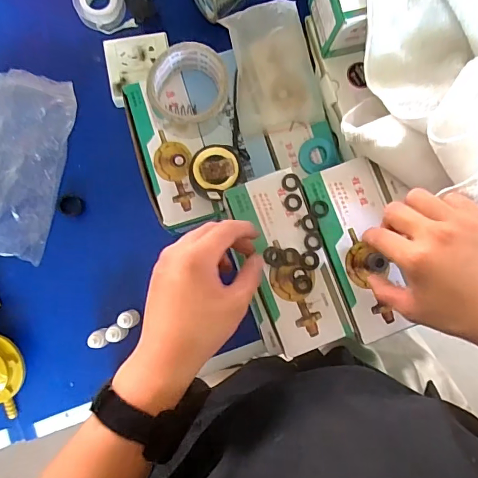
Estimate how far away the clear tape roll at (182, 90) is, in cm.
49.0
